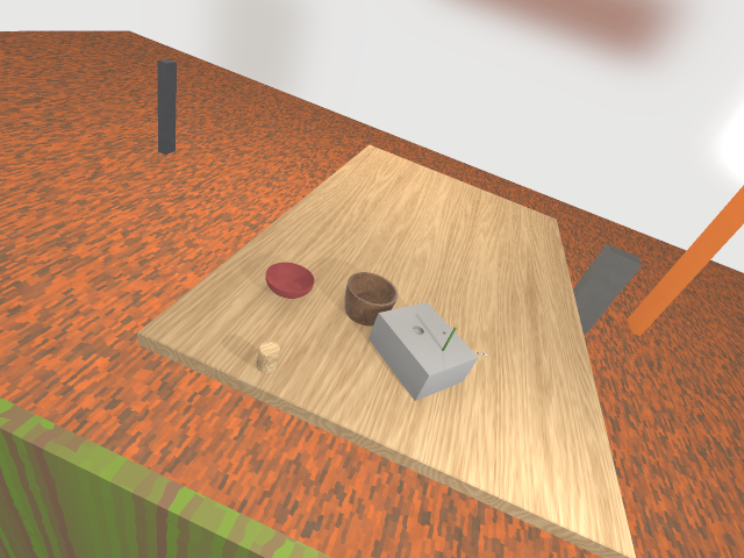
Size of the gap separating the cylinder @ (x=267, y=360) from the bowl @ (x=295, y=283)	0.137 metres
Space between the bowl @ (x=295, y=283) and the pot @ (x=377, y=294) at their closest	0.063 metres
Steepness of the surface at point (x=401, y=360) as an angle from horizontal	90°
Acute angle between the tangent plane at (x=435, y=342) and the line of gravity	90°
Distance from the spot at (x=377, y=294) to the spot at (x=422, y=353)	0.208 metres
